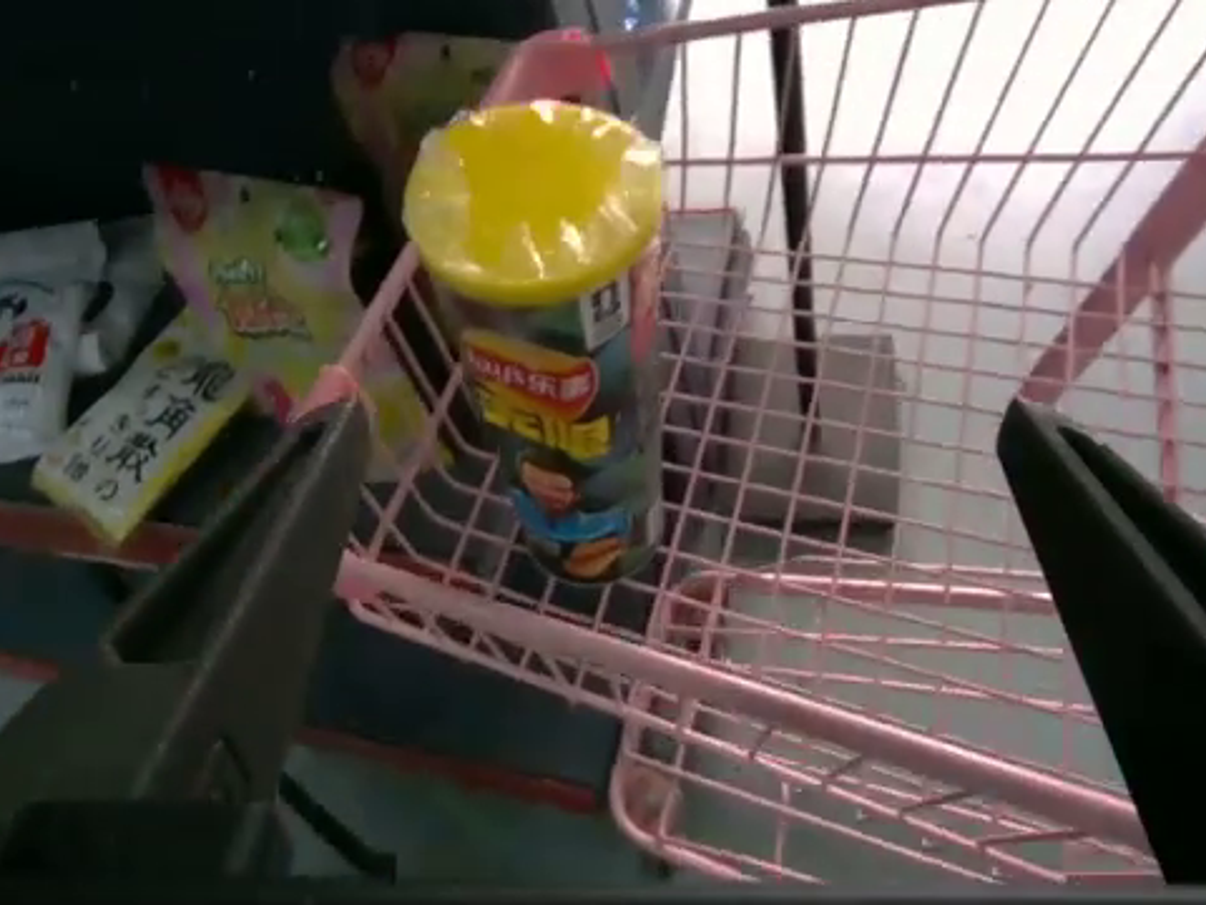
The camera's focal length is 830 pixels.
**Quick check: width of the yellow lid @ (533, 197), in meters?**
0.068

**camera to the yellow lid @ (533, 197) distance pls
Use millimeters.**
214

